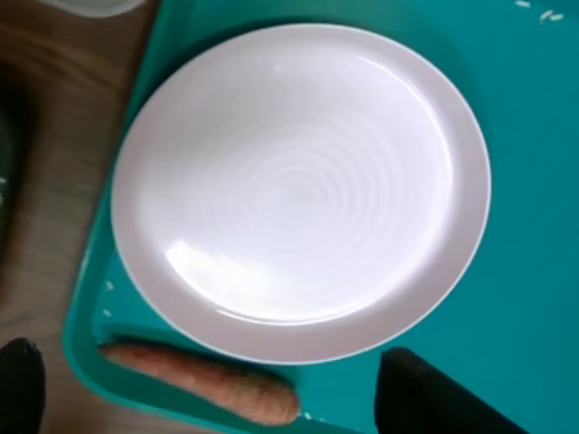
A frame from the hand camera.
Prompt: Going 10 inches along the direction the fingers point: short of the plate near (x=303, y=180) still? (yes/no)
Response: No

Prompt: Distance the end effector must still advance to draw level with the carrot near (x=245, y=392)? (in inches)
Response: Counting only the direction the gripper points, the carrot is ahead of the jaw tips by 6.1 inches.

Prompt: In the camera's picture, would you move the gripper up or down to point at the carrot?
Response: For pointing at the carrot, the required shift in the wrist image is down.

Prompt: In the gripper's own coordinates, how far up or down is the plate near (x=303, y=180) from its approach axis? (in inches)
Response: In the gripper's frame, the vertical correction needed to align with the plate near (x=303, y=180) is 1.9 inches down.

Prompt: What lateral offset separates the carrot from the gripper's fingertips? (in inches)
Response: The lateral shift required before the jaws line up with the carrot is 0.8 inches right.

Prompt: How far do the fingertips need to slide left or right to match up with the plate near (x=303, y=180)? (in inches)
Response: The lateral offset of the plate near (x=303, y=180) from the gripper fingertips is 1.8 inches right.

